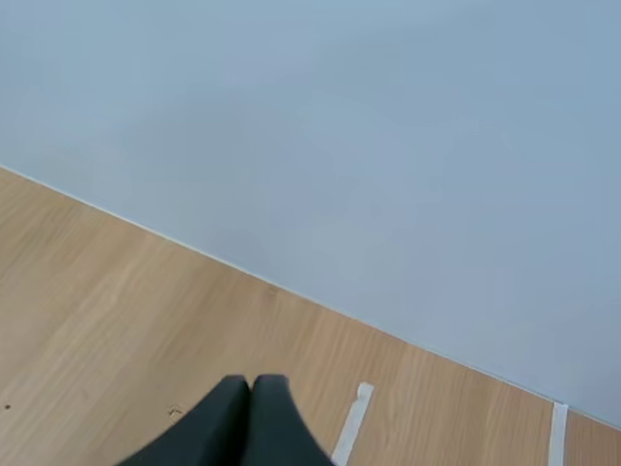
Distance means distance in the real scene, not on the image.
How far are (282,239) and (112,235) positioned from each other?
172mm

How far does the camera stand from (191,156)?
1.459ft

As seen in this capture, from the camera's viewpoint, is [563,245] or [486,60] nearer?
[486,60]

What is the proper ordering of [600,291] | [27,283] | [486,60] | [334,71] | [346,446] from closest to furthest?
[486,60] → [334,71] → [600,291] → [346,446] → [27,283]

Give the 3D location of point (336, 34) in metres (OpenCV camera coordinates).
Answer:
(0.015, -0.116, 0.325)

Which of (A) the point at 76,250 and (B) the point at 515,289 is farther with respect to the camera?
(A) the point at 76,250

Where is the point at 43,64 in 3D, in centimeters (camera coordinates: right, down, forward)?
(-20.9, -13.2, 43.7)

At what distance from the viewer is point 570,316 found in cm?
40.4

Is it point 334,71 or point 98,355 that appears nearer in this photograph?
point 334,71

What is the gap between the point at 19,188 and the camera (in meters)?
0.55

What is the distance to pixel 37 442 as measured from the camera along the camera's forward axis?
0.39 metres

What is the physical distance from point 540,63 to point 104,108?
0.33 meters

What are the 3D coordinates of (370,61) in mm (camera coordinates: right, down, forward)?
(35, -101, 328)

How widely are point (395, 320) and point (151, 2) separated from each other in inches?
12.34

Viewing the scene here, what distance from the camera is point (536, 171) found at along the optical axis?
13.16 inches

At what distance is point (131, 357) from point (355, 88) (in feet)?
0.90

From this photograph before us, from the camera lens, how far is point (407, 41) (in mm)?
311

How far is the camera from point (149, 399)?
421 mm

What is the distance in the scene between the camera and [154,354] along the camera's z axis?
44.7 centimetres

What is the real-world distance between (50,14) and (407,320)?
1.198 ft

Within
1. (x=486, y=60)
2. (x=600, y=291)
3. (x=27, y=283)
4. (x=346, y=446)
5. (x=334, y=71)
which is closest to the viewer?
(x=486, y=60)

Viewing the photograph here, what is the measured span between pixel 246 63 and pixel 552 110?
190 millimetres

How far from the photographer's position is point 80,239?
514mm
